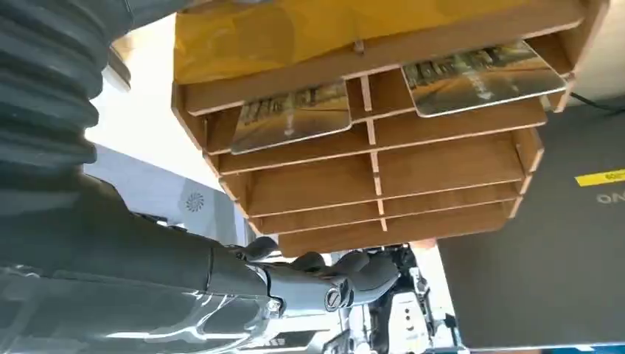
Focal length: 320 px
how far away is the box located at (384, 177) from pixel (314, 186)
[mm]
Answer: 51
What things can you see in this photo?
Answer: I can see a wooden rack with shelves, two flat picture cards or mats, a yellow-orange packet, a dark grey robot arm and a dark panel with a yellow label.
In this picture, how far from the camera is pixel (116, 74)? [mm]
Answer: 204
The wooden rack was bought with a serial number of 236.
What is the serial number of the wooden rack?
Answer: The wooden rack's serial number is 236.
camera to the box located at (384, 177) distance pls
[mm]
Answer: 228
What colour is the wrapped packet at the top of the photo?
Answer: The packet is yellow-orange.
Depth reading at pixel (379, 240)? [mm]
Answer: 265
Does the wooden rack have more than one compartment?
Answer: Yes, the rack is divided into several compartments.
